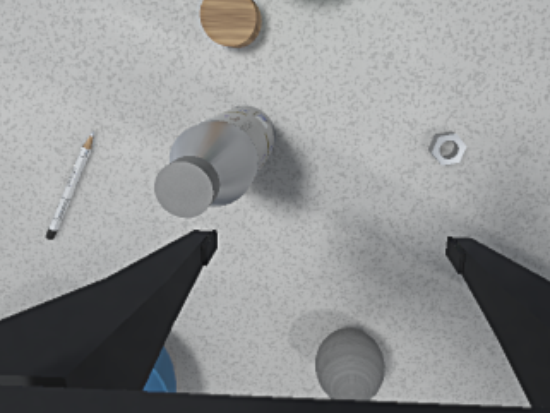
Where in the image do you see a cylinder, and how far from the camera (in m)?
(230,17), 0.288 m

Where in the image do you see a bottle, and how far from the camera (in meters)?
[220,155], 0.217 meters

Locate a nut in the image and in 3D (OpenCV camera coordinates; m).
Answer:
(441,141), at (0.142, -0.056, 0.311)

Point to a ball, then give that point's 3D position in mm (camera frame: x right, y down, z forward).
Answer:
(350, 365), at (68, 139, 347)

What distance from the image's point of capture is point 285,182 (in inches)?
14.03

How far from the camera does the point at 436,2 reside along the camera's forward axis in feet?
0.938

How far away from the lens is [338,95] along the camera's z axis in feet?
1.056

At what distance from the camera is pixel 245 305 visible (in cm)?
40.9

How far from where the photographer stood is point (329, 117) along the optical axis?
0.330 m

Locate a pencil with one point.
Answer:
(69, 189)

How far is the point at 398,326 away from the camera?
1.297ft

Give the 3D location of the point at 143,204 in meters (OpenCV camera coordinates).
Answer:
(-0.124, -0.003, 0.383)

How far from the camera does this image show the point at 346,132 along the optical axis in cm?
33.2

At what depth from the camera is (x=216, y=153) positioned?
21.6 cm
